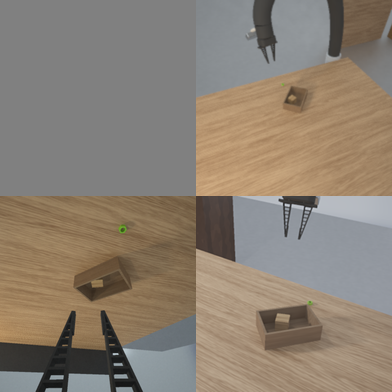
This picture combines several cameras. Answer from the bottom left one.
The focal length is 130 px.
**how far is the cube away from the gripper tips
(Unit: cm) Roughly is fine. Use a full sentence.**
The cube lies roughly 19 centimeters from the fingertips.

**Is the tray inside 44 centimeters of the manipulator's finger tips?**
yep

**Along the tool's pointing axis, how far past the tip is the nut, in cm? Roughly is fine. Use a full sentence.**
Along the gripper's pointing direction, the nut lies ahead of the fingertips by 16 centimeters.

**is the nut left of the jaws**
nope

